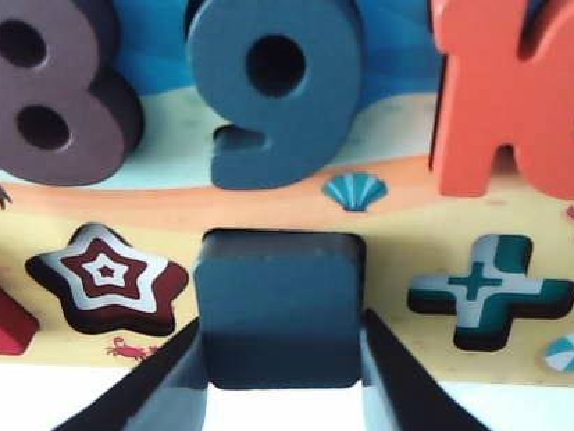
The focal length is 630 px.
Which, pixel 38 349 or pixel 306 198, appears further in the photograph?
pixel 38 349

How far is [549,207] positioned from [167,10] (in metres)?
0.077

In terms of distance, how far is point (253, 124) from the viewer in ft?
0.340

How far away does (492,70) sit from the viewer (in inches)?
3.71

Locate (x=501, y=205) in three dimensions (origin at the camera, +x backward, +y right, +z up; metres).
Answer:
(-0.117, 0.040, 0.002)

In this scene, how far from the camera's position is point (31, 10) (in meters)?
0.096

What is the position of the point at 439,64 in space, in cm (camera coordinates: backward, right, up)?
(-10.2, 2.5, 2.4)

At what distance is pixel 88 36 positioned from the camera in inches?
3.84

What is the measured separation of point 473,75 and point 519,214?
35 mm

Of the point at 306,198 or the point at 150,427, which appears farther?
the point at 306,198

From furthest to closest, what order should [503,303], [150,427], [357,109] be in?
1. [503,303]
2. [357,109]
3. [150,427]

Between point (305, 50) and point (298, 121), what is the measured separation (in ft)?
0.039

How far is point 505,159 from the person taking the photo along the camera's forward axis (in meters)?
0.111

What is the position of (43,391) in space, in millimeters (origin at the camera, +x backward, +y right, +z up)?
(-166, -62, -45)

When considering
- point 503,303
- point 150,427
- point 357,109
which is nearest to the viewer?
point 150,427

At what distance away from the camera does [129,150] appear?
0.366 feet

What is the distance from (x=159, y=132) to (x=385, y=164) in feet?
0.135

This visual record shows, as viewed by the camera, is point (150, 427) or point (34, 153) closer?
point (150, 427)

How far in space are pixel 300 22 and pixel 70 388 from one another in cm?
11.7

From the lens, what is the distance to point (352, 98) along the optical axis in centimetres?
10.0

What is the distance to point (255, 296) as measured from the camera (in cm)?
12.1

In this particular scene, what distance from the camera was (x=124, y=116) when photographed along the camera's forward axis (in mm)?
107

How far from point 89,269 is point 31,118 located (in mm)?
43
